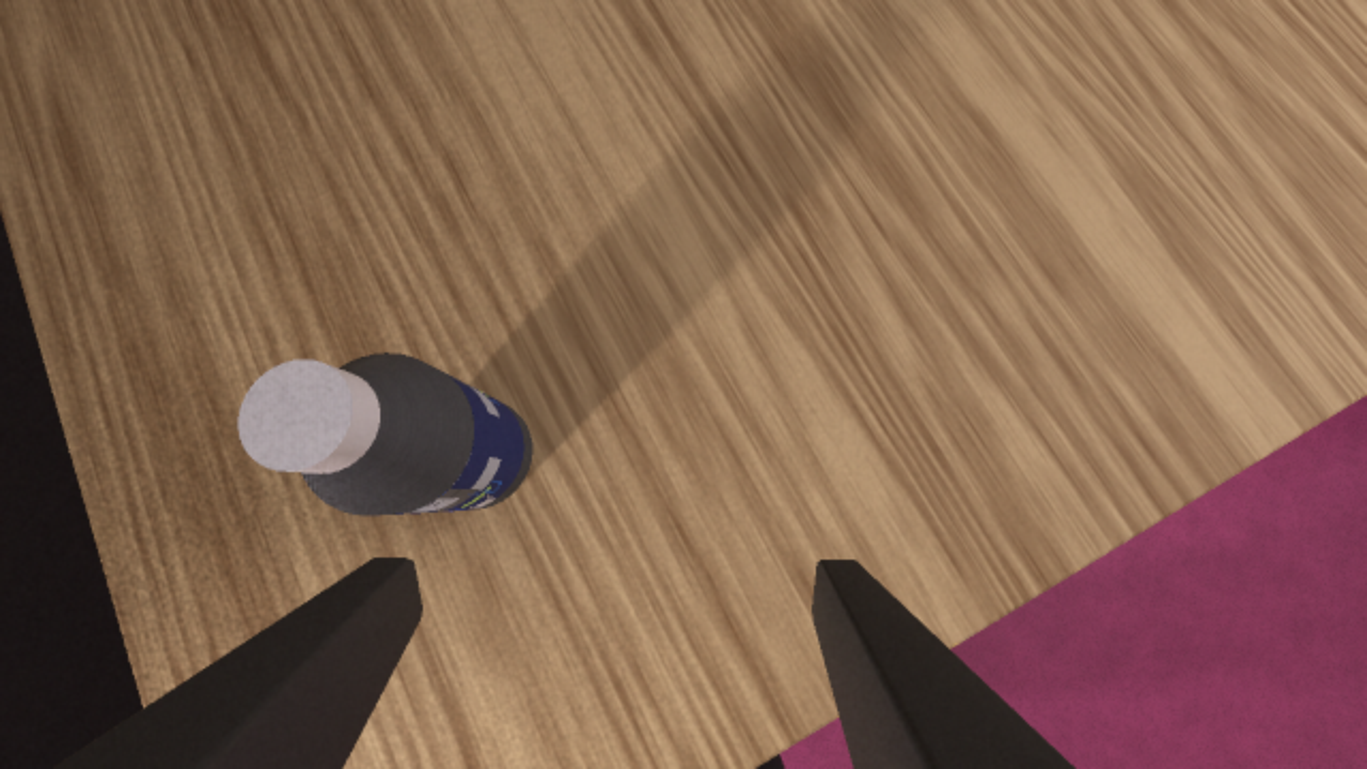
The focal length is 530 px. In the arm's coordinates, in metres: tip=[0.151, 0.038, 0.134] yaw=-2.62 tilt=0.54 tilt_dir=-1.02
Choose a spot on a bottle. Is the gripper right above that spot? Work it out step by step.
Bottle: pixel (385, 436)
Where the gripper would land: (659, 529)
Error right in the picture ~ -0.076 m
Error up in the picture ~ 0.032 m
Picture right, in the arm's axes = (cos(yaw), sin(yaw)) = (cos(-2.62), sin(-2.62)) = (-0.867, -0.498)
Picture up, in the arm's axes = (-sin(yaw), cos(yaw)) = (0.498, -0.867)
Move = error right * picture right + error up * picture up = -0.076 * (-0.867, -0.498) + 0.032 * (0.498, -0.867) = (0.082, 0.010) m
New position = tip + move = (0.151, 0.038) + (0.082, 0.010) = (0.233, 0.048) m
Distance to move = sqrt(0.082**2 + 0.010**2) = 0.083 m
Lined up (within 0.02 m)? 0.083 >= 0.02, so no
